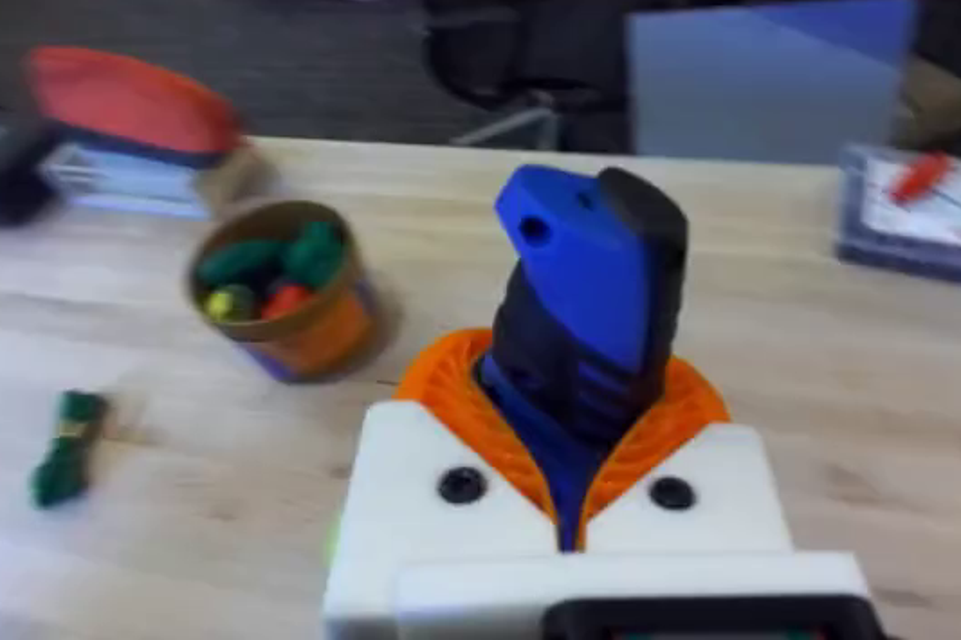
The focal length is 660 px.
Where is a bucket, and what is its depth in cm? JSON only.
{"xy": [303, 343], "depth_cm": 52.6}
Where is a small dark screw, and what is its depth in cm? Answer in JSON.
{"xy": [464, 480], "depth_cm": 13.7}
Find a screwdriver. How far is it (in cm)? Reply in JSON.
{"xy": [929, 170], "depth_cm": 60.6}
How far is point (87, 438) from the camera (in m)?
0.553
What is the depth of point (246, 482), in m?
0.520
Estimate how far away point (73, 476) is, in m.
0.521
